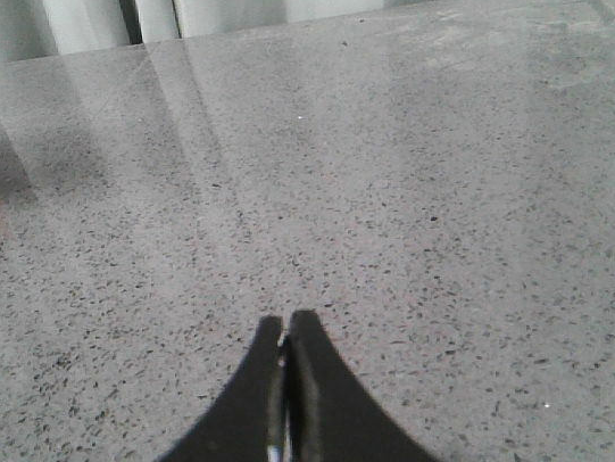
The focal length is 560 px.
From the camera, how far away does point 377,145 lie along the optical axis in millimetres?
334

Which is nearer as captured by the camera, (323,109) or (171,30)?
(323,109)

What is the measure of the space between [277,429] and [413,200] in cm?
21.3

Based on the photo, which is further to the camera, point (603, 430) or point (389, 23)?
point (389, 23)

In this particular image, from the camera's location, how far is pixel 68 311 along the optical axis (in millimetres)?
242

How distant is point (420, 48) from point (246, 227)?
28.0 cm

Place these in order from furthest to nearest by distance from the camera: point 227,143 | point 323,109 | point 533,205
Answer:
point 323,109 > point 227,143 > point 533,205

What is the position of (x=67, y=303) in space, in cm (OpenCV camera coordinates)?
(-10.6, 3.2, 24.6)

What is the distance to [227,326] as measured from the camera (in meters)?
0.22

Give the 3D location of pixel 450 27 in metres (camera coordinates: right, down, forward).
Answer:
(0.130, -0.185, 0.509)

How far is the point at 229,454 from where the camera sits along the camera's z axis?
0.07 m

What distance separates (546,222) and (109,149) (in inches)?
11.11

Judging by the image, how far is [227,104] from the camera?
431mm

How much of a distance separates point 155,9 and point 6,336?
0.47m

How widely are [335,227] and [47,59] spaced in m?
0.51

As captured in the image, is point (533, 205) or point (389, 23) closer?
point (533, 205)

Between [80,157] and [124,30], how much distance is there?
310 mm

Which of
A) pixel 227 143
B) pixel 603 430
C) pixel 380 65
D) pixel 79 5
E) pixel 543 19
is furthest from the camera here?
pixel 79 5

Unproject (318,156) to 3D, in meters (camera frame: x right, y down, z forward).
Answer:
(0.007, -0.044, 0.332)

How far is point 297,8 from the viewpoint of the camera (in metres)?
0.62

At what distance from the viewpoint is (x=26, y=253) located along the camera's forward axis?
0.29m

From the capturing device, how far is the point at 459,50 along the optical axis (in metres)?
0.45

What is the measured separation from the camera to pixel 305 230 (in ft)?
0.88
